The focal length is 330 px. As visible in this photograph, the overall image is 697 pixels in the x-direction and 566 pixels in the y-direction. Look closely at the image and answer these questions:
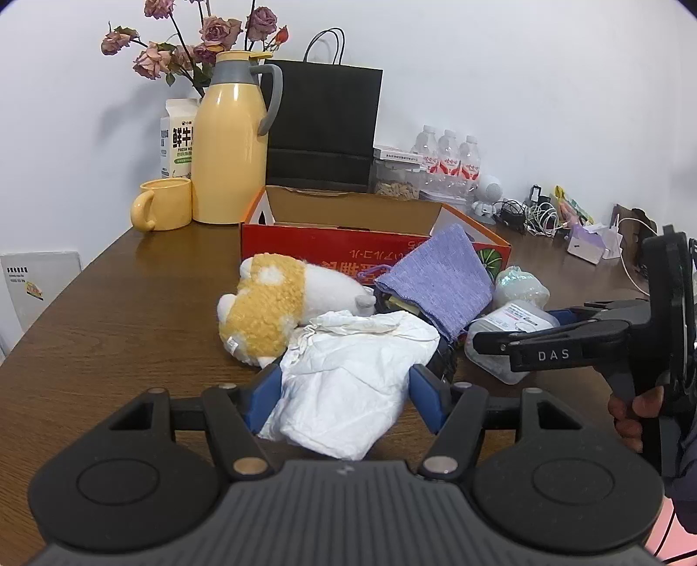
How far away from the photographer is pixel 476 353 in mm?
256

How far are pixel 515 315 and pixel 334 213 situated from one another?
0.37 metres

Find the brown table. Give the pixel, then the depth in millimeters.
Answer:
(109, 314), 268 millimeters

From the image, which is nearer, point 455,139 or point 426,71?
point 426,71

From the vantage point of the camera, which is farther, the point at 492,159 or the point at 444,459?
the point at 492,159

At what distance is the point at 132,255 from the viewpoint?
0.39 meters

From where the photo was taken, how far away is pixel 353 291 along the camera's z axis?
273 mm

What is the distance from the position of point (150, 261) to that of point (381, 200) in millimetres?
387

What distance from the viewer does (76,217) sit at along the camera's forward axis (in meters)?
0.68

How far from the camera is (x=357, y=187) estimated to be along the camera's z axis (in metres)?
0.69

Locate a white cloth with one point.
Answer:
[349,375]

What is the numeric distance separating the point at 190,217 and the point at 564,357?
0.57 metres

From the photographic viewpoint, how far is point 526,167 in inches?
33.28

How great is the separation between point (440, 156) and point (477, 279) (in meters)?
0.54

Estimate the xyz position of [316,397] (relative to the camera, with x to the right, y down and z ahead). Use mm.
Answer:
(-13, 46, 134)

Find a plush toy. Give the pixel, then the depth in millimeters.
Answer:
[270,305], 234 millimeters

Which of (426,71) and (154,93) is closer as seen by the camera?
(154,93)

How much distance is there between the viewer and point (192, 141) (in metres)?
0.48

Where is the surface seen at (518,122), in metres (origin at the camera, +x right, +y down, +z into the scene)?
(0.505, -0.499, 0.772)

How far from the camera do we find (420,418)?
210mm
